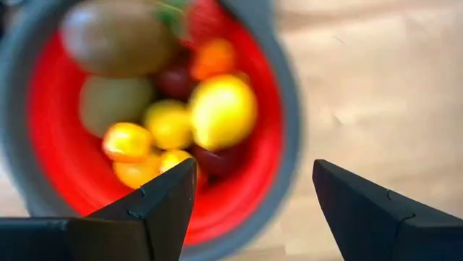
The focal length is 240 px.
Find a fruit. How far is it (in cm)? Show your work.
Position in the image: (222, 101)
Edges: (219, 75), (228, 146)
Span in the image = sqrt((228 - 219)^2 + (146 - 75)^2) = 72 px
Actual span: about 4.9 cm
Depth = focal length * actual span / span in the image = 240 * 4.9 / 72 = 16.3 cm
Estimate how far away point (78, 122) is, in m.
0.186
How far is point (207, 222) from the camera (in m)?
0.180
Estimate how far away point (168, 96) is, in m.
0.187
